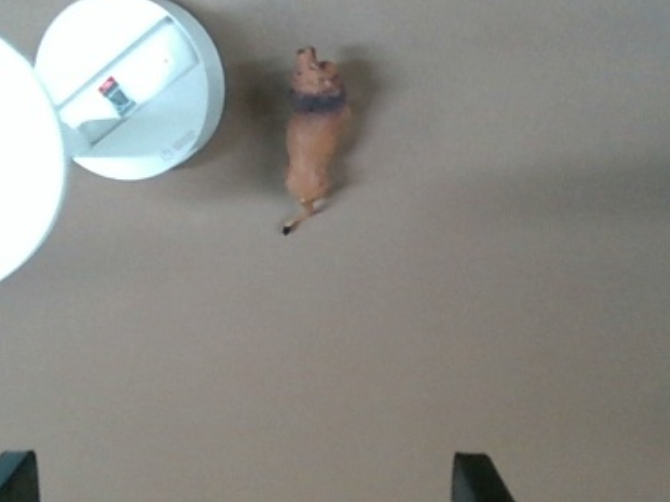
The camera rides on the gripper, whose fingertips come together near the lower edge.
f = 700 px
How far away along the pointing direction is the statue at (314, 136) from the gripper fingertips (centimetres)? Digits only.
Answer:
24.8
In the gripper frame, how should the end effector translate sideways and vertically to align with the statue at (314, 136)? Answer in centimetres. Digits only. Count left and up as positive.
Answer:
[-2.4, 9.4]
